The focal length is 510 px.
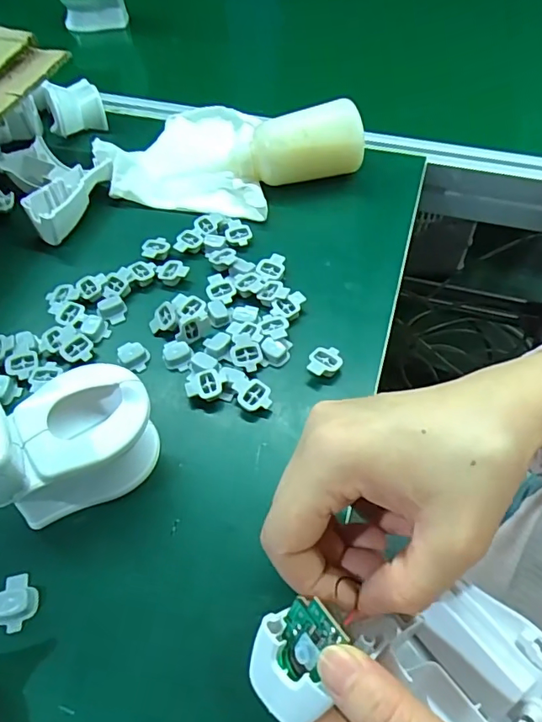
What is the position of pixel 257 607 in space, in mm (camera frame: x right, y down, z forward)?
(-7, 128, 265)

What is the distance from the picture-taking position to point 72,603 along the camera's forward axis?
27.1 cm

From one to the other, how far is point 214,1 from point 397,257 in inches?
21.59

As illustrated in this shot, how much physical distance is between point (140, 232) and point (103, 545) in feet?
0.904

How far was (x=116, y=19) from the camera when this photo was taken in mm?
701

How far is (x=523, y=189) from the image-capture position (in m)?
0.517

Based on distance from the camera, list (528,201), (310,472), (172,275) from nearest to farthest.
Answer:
(310,472) → (172,275) → (528,201)

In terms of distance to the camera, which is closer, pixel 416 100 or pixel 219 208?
pixel 219 208

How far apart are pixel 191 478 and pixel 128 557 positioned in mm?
56

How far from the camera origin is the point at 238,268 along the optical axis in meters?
0.406

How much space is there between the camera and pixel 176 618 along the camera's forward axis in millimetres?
265

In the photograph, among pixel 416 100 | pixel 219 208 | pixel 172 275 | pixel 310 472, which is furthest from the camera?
pixel 416 100

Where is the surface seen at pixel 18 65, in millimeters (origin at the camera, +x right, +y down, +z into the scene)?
(-221, -258, 447)

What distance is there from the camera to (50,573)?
280mm

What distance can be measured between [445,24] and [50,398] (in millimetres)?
1064

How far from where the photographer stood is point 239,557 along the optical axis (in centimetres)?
28.0

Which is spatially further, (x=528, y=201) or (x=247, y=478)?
(x=528, y=201)

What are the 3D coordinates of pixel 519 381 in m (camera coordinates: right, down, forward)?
(0.105, 0.009, 0.216)

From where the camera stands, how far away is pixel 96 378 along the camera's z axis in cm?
29.4

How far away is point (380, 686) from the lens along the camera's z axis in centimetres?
17.6

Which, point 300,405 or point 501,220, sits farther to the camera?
point 501,220

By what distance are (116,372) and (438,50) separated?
1059 mm

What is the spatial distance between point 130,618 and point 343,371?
0.648ft
